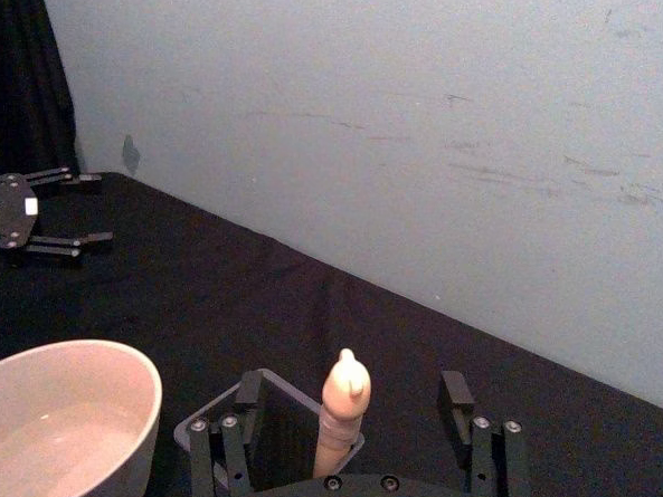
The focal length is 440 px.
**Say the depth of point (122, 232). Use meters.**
0.62 m from the camera.

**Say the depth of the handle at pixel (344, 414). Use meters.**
0.15 m from the camera.

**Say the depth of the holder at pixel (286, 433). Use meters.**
0.21 m from the camera.

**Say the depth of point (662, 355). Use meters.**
0.35 m from the camera.

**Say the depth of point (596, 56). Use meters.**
0.31 m from the camera.

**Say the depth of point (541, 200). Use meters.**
0.37 m from the camera.

